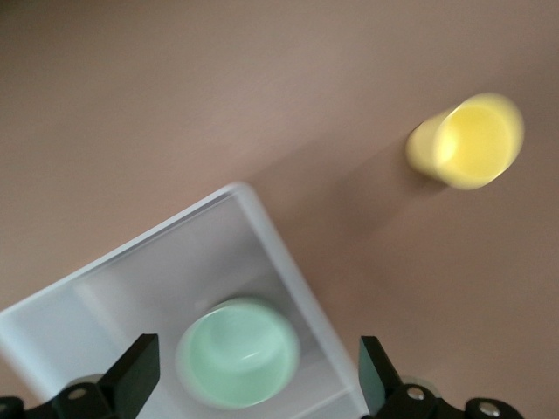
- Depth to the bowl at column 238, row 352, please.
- 41.4 centimeters
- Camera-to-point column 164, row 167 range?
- 36.5 centimeters
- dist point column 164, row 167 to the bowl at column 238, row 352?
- 23.7 centimeters
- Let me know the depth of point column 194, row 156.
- 36.5 centimeters
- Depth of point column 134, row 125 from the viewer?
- 35.5 centimeters
